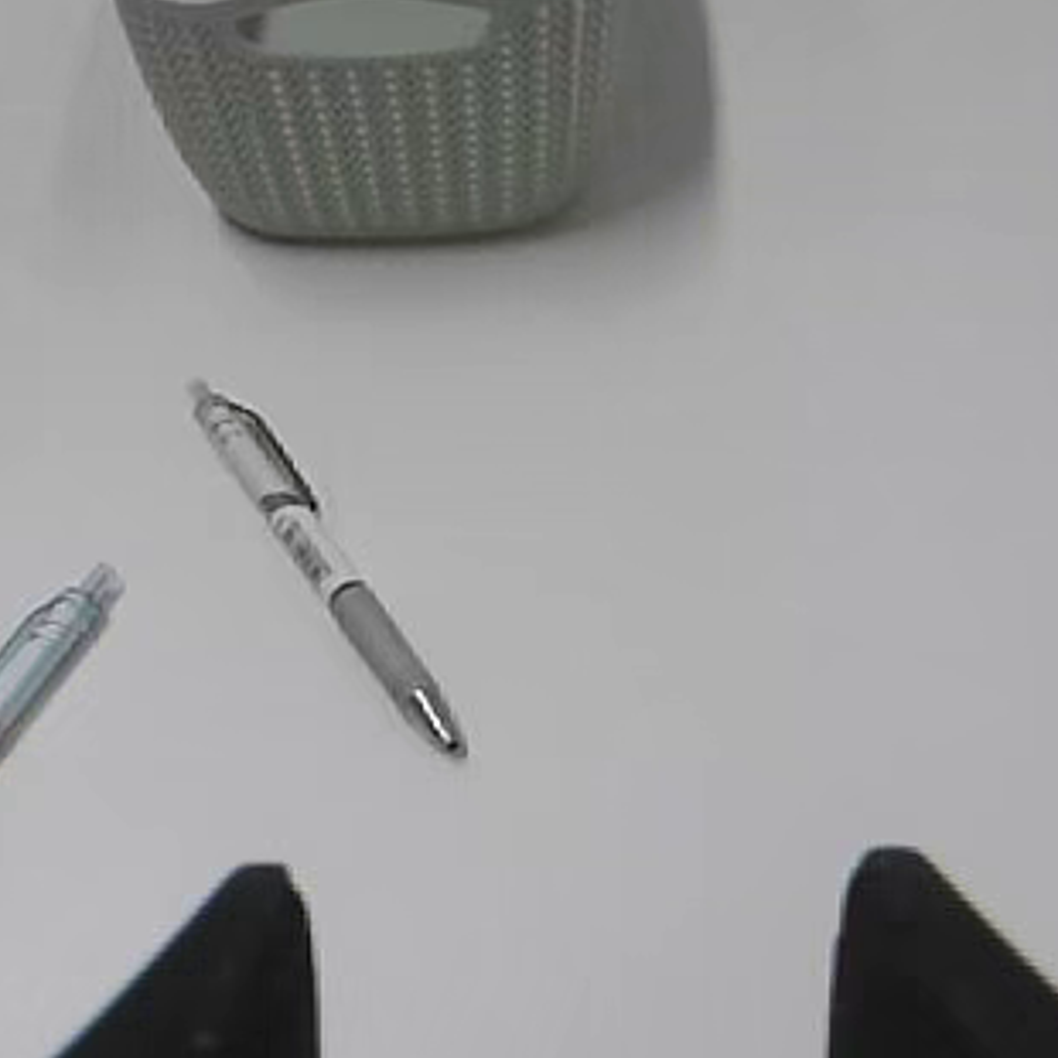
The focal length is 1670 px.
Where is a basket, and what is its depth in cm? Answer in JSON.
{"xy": [373, 63], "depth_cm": 45.3}
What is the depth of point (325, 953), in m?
0.369
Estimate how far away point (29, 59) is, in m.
0.575
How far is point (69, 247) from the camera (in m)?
0.516
